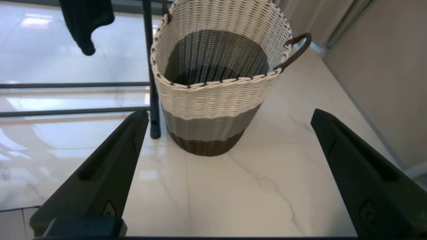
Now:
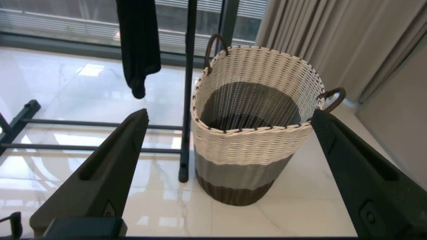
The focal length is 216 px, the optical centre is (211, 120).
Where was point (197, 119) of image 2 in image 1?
[159, 75]
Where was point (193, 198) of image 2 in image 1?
[167, 152]
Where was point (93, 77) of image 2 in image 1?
[38, 30]
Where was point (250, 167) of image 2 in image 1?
[219, 120]
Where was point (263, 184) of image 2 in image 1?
[234, 134]
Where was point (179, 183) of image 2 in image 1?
[152, 139]
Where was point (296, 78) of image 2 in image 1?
[264, 23]
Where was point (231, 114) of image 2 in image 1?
[200, 65]
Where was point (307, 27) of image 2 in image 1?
out of view
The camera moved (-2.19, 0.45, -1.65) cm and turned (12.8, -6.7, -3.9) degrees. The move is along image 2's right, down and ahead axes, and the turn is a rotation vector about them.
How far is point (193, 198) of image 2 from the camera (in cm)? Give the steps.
In image 1: (167, 152)
Lens distortion: small
Corrected for the turn = (167, 152) rotated by (-12.8, 6.7, 3.9) degrees = (187, 200)
Shift in x = 187 - 193 = -6 px, too small to triangulate
Estimated depth: about 82.6 cm
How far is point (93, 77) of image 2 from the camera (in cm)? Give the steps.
In image 1: (38, 30)
Lens distortion: small
Corrected for the turn = (38, 30) rotated by (-12.8, 6.7, 3.9) degrees = (89, 78)
Shift in x = 89 - 93 = -4 px, too small to triangulate
Estimated depth: about 128.4 cm
